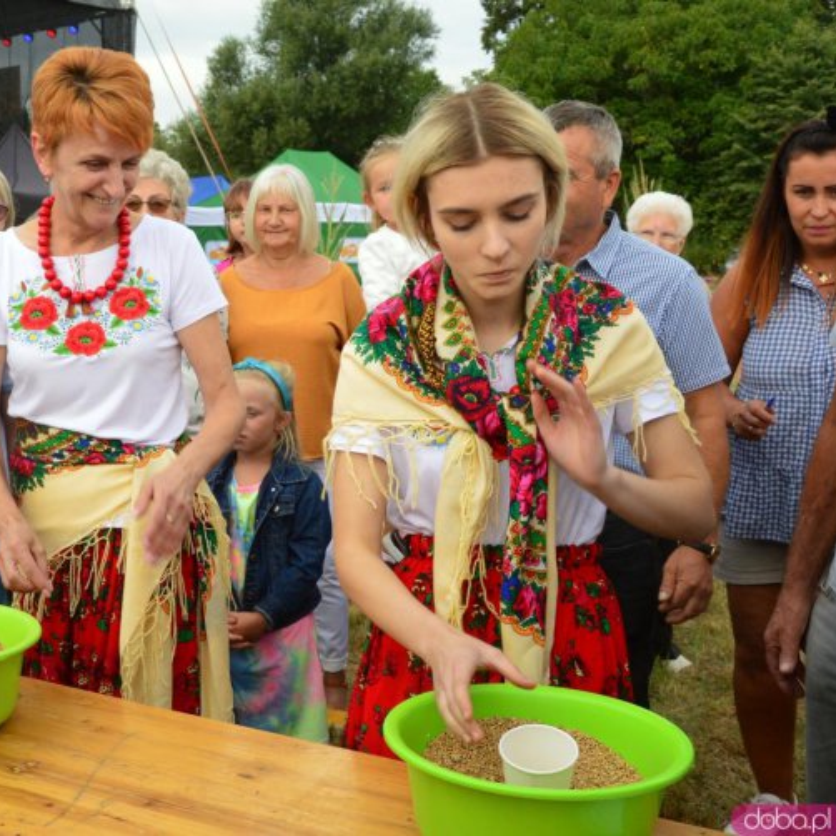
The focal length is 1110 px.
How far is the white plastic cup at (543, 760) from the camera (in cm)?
132.8
